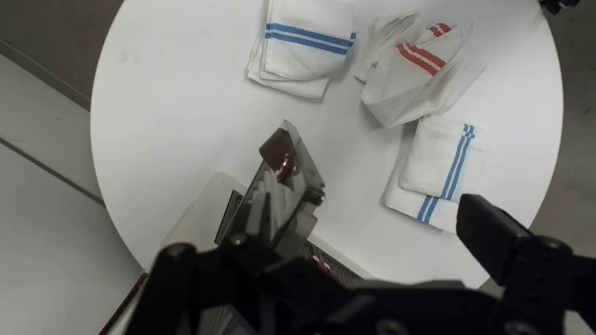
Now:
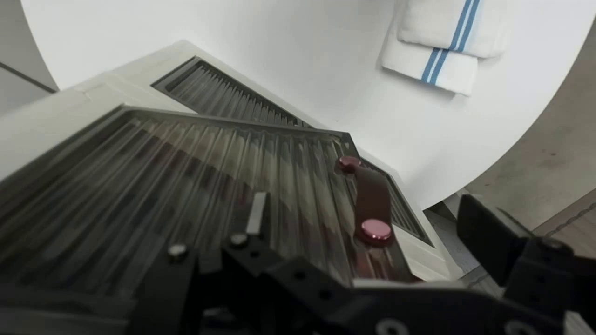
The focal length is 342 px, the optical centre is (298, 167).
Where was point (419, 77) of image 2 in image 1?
[415, 216]
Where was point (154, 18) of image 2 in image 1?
[200, 155]
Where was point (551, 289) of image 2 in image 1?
on the gripper
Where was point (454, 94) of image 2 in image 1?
[442, 231]
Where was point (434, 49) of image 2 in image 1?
[427, 196]
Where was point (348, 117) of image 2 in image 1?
[354, 242]
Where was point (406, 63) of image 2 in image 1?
[405, 205]
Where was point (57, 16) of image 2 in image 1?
[118, 147]
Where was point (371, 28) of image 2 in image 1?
[377, 174]
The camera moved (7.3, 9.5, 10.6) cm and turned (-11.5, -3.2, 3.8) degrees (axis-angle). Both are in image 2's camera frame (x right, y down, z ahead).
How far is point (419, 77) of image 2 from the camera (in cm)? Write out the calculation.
Same point in image 1: (415, 216)
Lens distortion: small
With the camera's turn undone = (415, 216) rotated by (11.5, 3.2, -3.8) degrees = (437, 139)
Shift in y = 139 − 77 = 62 px
Pixels from centre = 139 − 167 = -28 px
Depth = (focal length × move down − pixels from centre × move ahead) / shift = (342 × 9.5 − (-28) × 10.6) / 62 = (3249 − (-296.8)) / 62 = 3545.8 / 62 = 57.2 cm
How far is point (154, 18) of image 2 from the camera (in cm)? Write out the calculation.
Same point in image 1: (200, 155)
Lens distortion: small
With the camera's turn undone = (200, 155) rotated by (11.5, 3.2, -3.8) degrees = (215, 92)
Shift in y = 92 − 18 = 74 px
Pixels from centre = 92 − 167 = -75 px
Depth = (focal length × move down − pixels from centre × move ahead) / shift = (342 × 9.5 − (-75) × 10.6) / 74 = (3249 − (-795)) / 74 = 4044 / 74 = 54.6 cm
